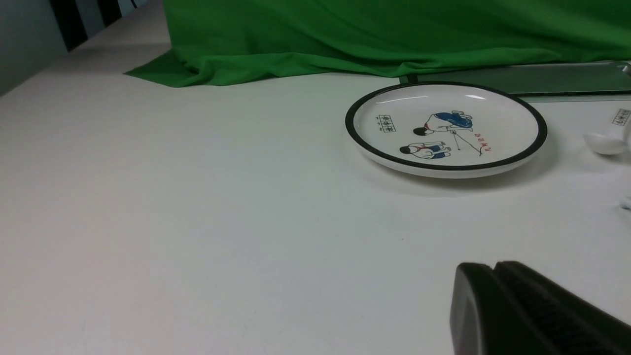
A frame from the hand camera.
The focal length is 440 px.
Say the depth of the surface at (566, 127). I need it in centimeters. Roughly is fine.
46
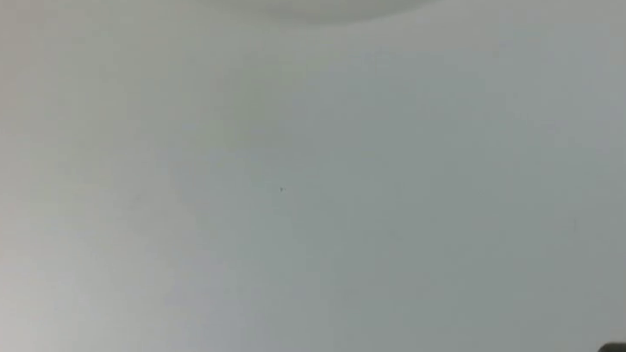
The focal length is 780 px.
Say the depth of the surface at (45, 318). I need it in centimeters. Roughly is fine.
26
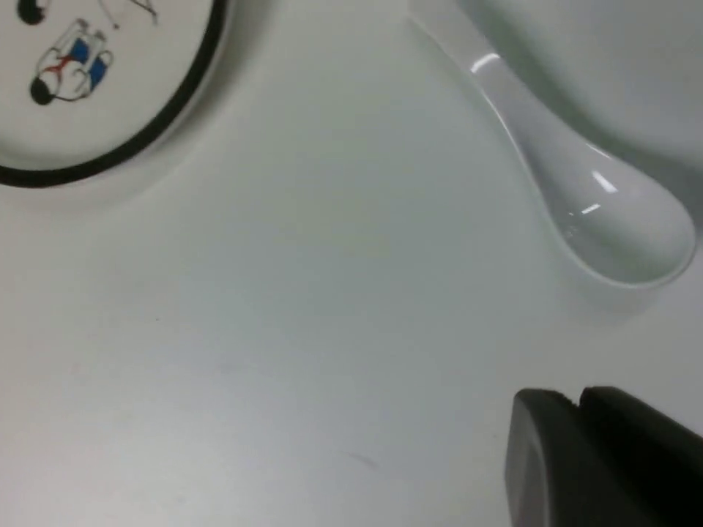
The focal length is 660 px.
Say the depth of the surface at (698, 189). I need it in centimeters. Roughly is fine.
25
